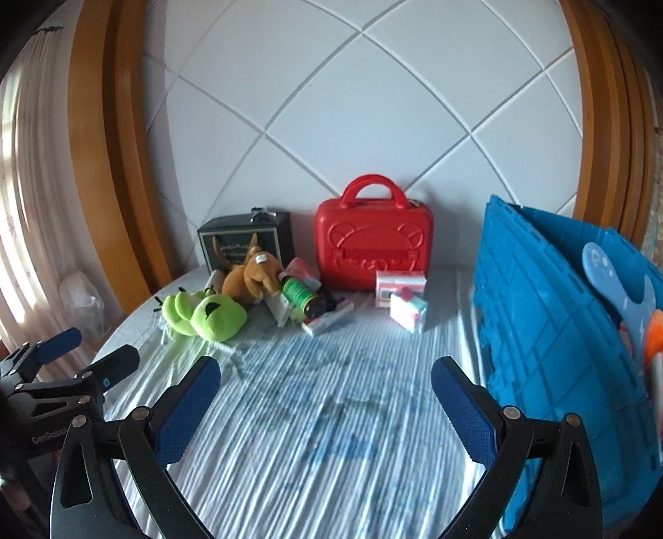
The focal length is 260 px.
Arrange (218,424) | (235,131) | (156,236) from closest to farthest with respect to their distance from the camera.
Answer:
(218,424) → (235,131) → (156,236)

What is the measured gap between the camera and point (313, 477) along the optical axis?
0.282 metres

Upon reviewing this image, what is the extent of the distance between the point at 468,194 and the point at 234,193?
0.686 m

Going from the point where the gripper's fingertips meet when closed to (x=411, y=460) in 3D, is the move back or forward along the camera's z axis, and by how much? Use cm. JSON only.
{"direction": "forward", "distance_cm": 16.0}

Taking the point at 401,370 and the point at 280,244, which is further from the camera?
the point at 280,244

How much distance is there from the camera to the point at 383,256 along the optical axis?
568mm

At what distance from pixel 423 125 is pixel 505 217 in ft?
1.198

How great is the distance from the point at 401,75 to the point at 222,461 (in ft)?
2.916

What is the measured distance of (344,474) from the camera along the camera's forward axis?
284 millimetres

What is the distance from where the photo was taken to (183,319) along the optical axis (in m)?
0.496

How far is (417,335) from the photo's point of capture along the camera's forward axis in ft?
1.661

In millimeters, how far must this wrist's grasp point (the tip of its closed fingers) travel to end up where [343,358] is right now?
363

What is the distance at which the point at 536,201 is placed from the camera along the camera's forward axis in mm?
565

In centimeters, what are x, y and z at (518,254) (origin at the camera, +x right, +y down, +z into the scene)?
(25.9, -3.9, 27.4)

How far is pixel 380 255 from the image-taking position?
570mm

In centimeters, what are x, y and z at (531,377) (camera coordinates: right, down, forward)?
(21.9, 10.1, 19.4)

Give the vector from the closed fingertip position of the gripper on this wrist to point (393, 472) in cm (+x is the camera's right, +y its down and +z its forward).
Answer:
(9.2, 22.9, 14.9)

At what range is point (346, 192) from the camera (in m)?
0.549

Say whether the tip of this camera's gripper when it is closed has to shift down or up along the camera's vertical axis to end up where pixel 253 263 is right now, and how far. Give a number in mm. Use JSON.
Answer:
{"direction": "up", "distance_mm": 80}

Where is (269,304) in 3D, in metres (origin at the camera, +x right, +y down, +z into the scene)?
(-0.135, 0.050, 0.593)

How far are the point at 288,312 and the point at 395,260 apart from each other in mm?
269

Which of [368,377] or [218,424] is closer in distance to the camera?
[218,424]

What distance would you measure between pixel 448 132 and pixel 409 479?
2.452 ft

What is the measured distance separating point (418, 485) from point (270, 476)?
0.687 feet

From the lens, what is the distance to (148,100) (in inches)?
21.27

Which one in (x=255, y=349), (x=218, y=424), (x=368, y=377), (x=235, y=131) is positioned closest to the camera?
(x=218, y=424)

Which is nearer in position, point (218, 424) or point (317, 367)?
point (218, 424)
